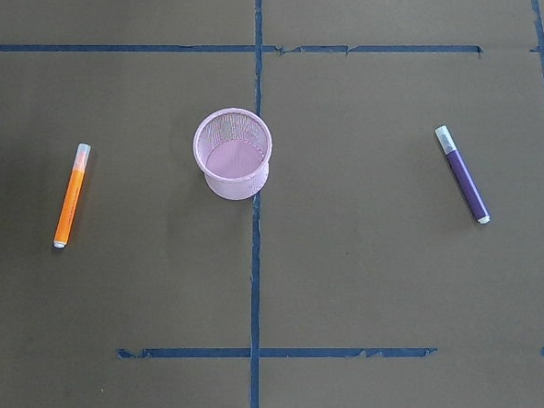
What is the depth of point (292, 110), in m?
0.865
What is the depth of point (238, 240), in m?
0.798
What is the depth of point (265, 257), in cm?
79.5
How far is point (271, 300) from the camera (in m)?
0.779
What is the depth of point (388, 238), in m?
0.804
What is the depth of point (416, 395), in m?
0.740
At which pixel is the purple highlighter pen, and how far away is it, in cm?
(461, 174), 82.6 cm
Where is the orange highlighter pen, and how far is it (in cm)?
(67, 213), 80.3 cm
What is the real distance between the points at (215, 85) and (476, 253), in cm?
40.2
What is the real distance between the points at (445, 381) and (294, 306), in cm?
19.5
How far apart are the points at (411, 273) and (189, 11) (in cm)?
46.9
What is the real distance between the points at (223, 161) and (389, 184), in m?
0.217
